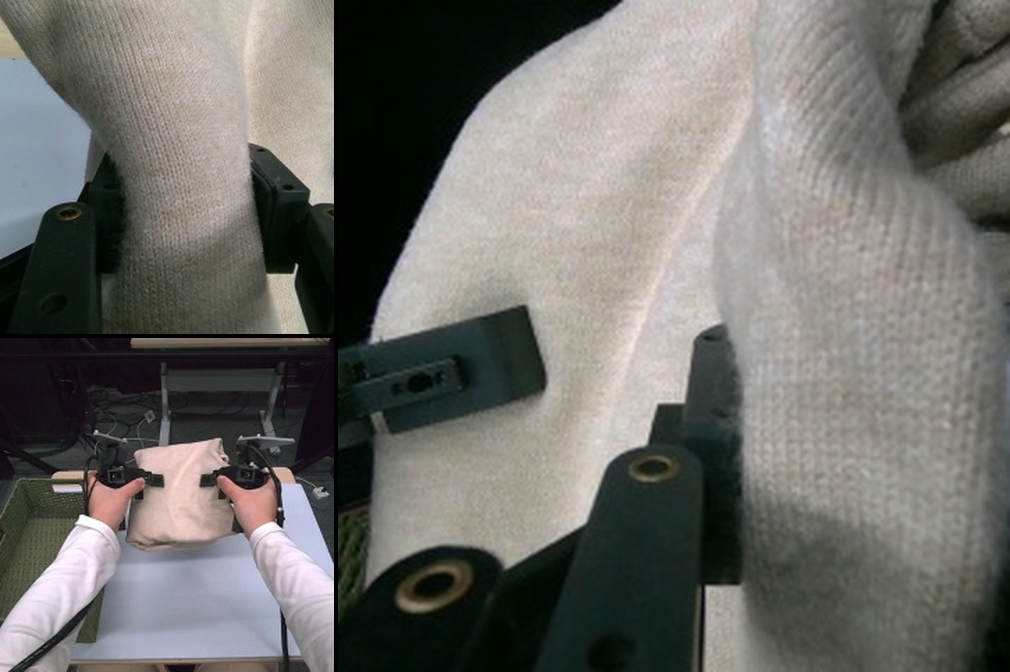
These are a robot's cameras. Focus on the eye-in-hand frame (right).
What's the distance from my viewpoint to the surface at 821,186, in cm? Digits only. 6.3
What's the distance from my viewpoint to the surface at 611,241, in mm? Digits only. 159
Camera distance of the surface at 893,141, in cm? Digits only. 6.6
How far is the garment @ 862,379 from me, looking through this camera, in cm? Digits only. 6.2
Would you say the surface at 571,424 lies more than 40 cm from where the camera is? no
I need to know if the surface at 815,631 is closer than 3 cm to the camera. no
